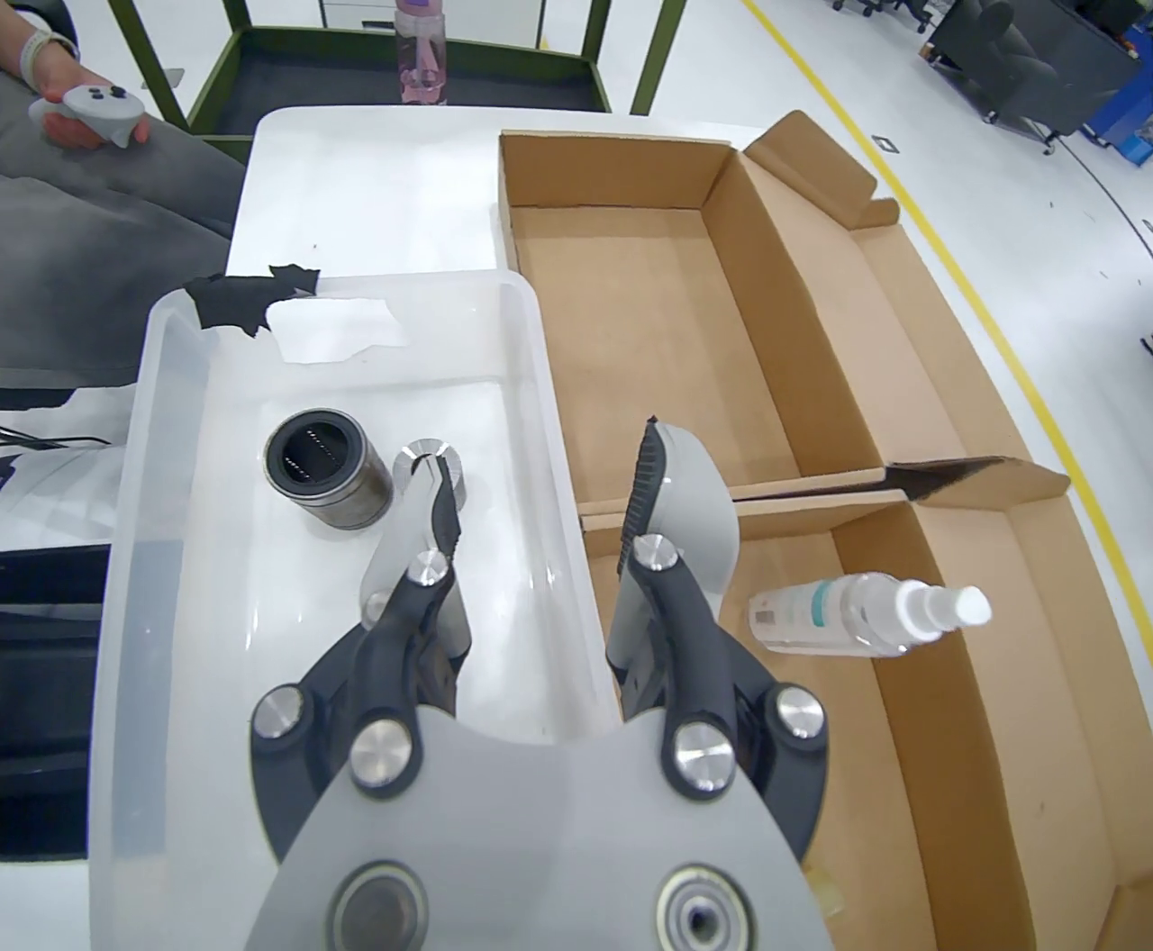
Input: what is distance of the white spray bottle at column 865, row 613 to the camera
Answer in inches.
Output: 7.7 in
Input: Find the distance between the pink bottle at column 419, row 55 and the white spray bottle at column 865, row 613. Answer in inches.
Output: 35.5 in
Input: Give the depth of the pink bottle at column 419, row 55 relative to the camera. Answer in inches.
Output: 25.0 in
Input: How wide is the white spray bottle at column 865, row 613 where the fingers would close on it? Answer in inches.
Output: 1.6 in
